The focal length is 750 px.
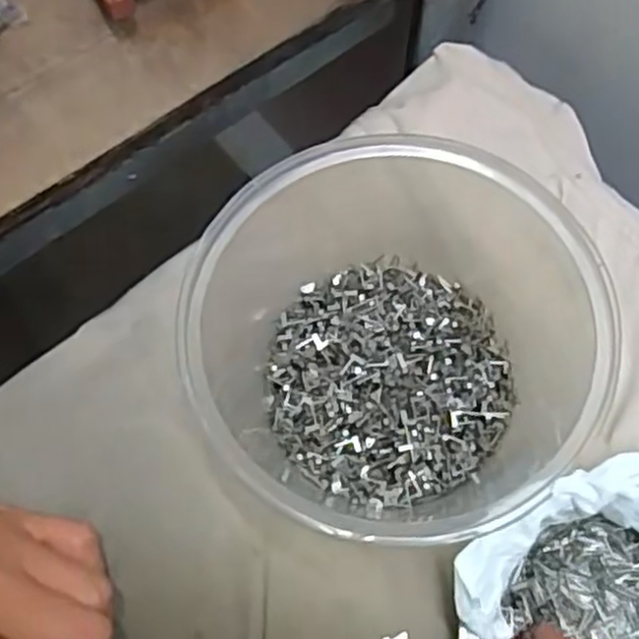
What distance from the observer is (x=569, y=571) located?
0.282 metres

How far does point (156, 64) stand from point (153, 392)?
0.493ft

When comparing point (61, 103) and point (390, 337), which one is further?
point (61, 103)

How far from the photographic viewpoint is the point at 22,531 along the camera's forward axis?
267 mm

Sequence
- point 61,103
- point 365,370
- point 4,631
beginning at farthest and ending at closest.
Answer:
1. point 61,103
2. point 365,370
3. point 4,631

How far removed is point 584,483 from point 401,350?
0.084 metres

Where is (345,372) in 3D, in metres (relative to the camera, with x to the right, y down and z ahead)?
(0.011, 0.021, 0.300)

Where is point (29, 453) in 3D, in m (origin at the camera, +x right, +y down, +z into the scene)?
(-0.116, 0.054, 0.311)

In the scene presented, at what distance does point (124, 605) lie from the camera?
0.927ft

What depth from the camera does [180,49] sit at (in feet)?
1.144

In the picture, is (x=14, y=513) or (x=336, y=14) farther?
(x=336, y=14)

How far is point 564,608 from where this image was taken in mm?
277

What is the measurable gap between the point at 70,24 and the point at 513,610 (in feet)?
1.039

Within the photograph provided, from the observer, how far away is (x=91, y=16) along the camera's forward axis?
353 millimetres

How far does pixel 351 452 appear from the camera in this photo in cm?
29.9

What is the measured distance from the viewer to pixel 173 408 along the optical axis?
30.4 cm

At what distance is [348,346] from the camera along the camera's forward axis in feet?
0.987

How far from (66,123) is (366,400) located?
17.7 cm

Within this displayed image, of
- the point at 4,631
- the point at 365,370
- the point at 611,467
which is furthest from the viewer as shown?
the point at 365,370

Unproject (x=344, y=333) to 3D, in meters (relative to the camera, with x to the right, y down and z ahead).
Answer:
(0.010, 0.006, 0.304)

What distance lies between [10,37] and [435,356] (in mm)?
241

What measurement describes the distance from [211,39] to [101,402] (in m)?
0.173

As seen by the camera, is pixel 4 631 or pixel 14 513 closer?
pixel 4 631
